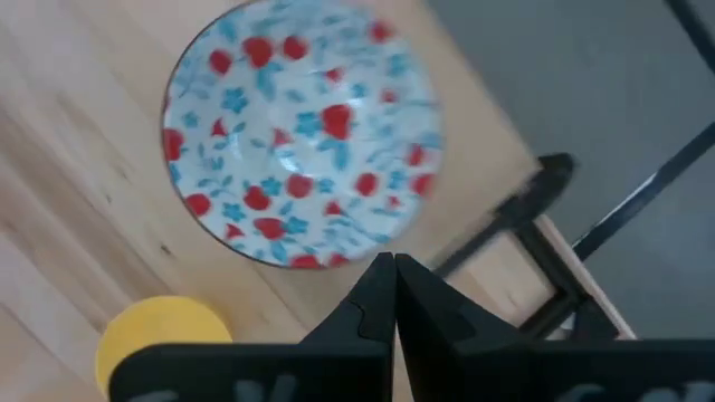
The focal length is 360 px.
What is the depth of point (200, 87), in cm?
16.6
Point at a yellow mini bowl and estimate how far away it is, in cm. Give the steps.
Location: (168, 318)
Opposite edges: (95, 360), (211, 310)
Apparent size = √((211 - 95)² + (360 - 310)²) = 126 px
True size ≈ 10.6 cm
Distance = focal length × true size / apparent size = 360 × 10.6 / 126 = 30.3 cm
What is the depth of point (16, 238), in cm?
34.6
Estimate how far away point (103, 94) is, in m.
0.35
